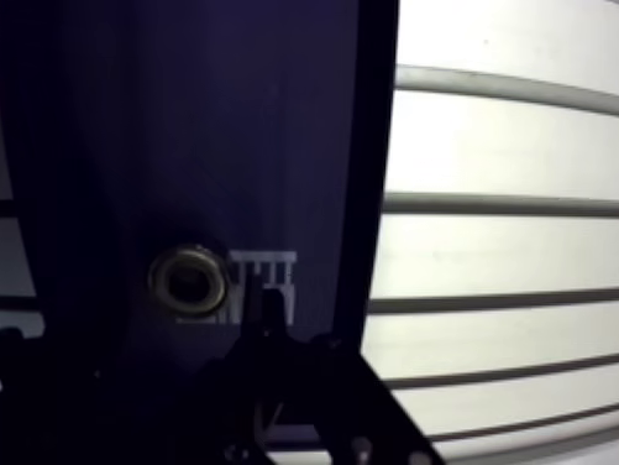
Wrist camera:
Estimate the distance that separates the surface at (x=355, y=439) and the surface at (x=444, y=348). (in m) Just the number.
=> 0.15
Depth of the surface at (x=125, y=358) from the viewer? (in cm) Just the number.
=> 20
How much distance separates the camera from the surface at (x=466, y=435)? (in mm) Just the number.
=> 263
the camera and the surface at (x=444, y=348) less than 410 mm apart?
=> yes
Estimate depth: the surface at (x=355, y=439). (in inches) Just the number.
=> 4
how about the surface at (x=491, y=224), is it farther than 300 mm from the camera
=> no
